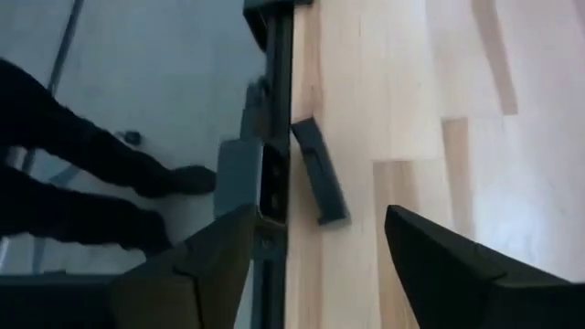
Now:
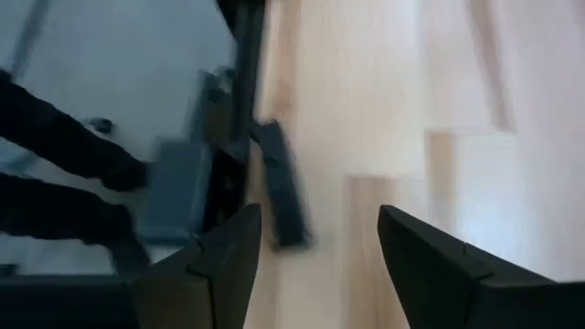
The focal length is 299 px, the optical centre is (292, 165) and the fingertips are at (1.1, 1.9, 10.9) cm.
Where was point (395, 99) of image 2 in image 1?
[412, 92]
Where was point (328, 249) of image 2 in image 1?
[361, 224]
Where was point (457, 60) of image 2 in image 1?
[466, 54]
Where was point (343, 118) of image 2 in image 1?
[366, 112]
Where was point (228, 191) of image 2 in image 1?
[277, 179]
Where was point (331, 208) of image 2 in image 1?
[361, 189]
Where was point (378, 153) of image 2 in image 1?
[400, 140]
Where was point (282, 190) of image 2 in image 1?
[321, 175]
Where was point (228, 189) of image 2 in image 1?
[277, 177]
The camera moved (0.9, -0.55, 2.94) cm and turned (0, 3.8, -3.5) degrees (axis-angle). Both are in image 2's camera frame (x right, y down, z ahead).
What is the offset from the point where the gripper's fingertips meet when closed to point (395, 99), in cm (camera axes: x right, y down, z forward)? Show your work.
Same point in image 1: (412, 92)
Lens distortion: small
Without the rotation = (412, 92) rotated by (0, -3.8, 3.5) degrees = (394, 100)
Shift in x = 394 − 395 = -1 px, too small to triangulate
Depth by eye ≈ 17.1 cm
Right of the camera = (x − centre x) × depth ÷ focal length = (395 − 292) × 17.1 ÷ 299 = 5.9 cm
Down from the camera = (y − centre y) × depth ÷ focal length = (99 − 165) × 17.1 ÷ 299 = -3.8 cm
From the fingertips = (right, down, depth) − fingertips = (5.9, -3.8, 17.1) − (1.1, 1.9, 10.9) = (4.8, -5.7, 6.2) cm
If I closed now, would that point be between the fingertips? no
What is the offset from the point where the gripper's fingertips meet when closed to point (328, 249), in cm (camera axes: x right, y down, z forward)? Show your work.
Same point in image 1: (361, 224)
Lens distortion: small
Without the rotation = (361, 224) rotated by (0, -3.8, 3.5) degrees = (337, 227)
Shift in y = 227 − 249 = -22 px
Pixels from centre = 227 − 165 = 62 px
Depth = (focal length × move down − pixels from centre × move ahead) ÷ shift = (299 × (-0.55) − 62 × 2.94) ÷ (-22) = (-164.45 − 182.28) ÷ (-22) = -346.73 ÷ (-22) = 15.8 cm
Right of the camera = (x − centre x) × depth ÷ focal length = (328 − 292) × 15.8 ÷ 299 = 1.9 cm
Down from the camera = (y − centre y) × depth ÷ focal length = (249 − 165) × 15.8 ÷ 299 = 4.4 cm
From the fingertips = (right, down, depth) − fingertips = (1.9, 4.4, 15.8) − (1.1, 1.9, 10.9) = (0.8, 2.5, 4.9) cm
If I closed now, would that point be between the fingertips? no
